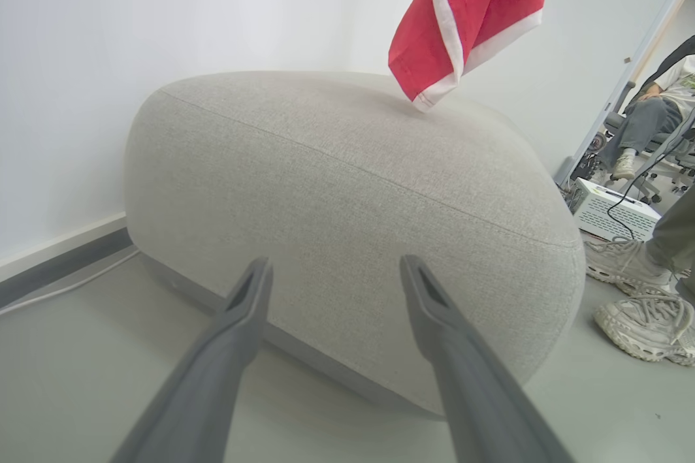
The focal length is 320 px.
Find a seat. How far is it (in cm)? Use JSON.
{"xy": [348, 202], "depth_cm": 30.6}
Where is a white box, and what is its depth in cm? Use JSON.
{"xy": [610, 209], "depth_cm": 112.6}
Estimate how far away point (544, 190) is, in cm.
32.1
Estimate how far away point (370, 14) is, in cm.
103.0
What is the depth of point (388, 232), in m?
0.30
